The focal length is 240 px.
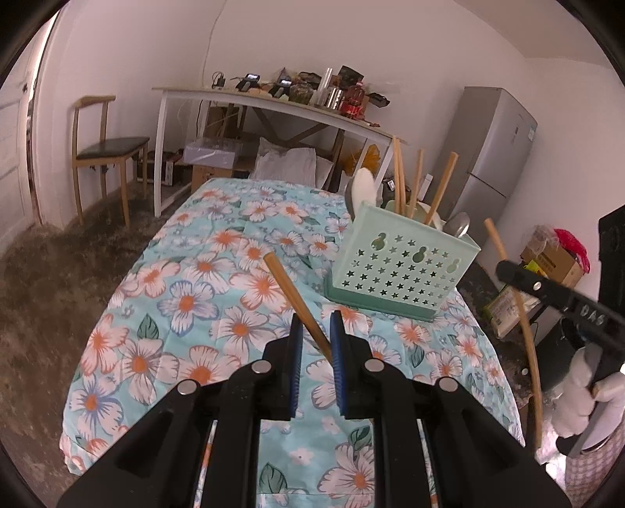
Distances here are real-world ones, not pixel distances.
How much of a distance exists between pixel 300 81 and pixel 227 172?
3.326ft

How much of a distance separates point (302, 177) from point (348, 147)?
71.6 centimetres

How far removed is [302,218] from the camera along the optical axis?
0.458 meters

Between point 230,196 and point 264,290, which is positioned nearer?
point 264,290

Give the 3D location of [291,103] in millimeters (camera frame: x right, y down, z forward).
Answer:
(-86, -643, 812)

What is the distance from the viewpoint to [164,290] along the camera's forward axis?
0.233m

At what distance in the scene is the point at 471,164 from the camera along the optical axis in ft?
5.152

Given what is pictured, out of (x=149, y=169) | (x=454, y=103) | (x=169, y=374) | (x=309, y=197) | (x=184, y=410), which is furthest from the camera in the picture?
(x=454, y=103)

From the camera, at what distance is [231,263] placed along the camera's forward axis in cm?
29.6

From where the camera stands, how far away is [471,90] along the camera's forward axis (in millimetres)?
1452

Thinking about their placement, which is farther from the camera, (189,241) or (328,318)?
(189,241)

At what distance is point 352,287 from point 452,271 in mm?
146

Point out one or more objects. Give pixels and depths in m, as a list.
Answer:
- mint-green utensil basket (398, 274): 0.303 m
- floral-clothed table (163, 274): 0.245 m
- wooden chopstick (297, 300): 0.111 m

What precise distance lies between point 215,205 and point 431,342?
43.5cm

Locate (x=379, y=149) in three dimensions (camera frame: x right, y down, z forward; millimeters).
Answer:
(625, -1067, 2021)

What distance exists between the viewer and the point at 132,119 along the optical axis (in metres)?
1.101

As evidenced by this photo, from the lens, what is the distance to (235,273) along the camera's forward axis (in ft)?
0.922

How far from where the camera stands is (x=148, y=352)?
17.6 centimetres
